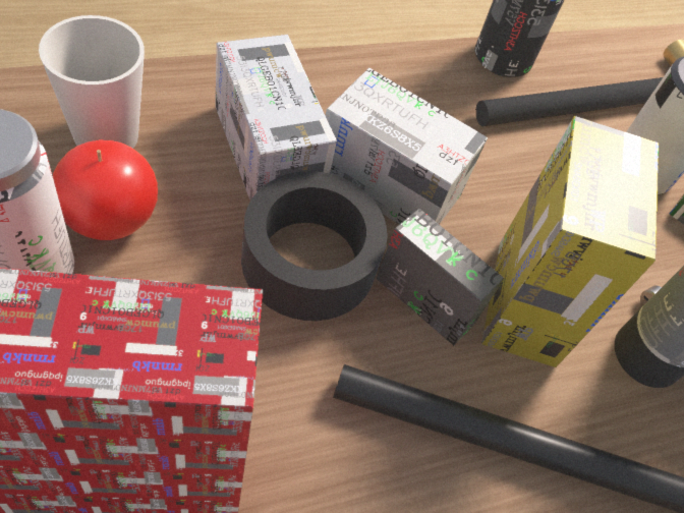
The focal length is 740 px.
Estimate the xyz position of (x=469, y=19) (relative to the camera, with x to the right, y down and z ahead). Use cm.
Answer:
(38.8, -71.9, 223.6)

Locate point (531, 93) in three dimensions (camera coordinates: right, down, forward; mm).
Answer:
(194, -167, 750)

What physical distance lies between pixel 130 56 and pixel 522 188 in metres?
0.356

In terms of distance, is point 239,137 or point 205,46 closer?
point 239,137

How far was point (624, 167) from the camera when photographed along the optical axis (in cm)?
48.7

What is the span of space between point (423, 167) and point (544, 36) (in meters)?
0.247

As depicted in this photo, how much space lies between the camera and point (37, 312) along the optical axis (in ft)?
1.069

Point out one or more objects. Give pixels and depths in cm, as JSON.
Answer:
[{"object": "box", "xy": [437, 276], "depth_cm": 53.6}, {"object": "jar", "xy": [2, 191], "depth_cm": 44.1}]

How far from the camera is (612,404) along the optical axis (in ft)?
1.866

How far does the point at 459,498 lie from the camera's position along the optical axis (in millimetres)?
511

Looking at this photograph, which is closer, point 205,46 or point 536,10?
point 536,10

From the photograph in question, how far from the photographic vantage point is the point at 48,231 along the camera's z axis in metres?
0.491

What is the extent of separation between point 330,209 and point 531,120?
25.6 centimetres

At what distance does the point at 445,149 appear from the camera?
581 millimetres

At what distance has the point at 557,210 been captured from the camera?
472mm

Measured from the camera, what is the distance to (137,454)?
367 millimetres

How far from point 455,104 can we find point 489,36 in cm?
7.7
